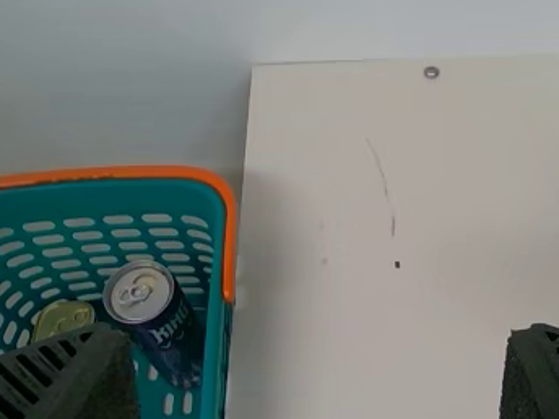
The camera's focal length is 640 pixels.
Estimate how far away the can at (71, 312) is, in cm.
59.6
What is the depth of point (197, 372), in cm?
58.1
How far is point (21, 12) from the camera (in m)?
0.550
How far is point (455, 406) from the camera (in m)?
0.451
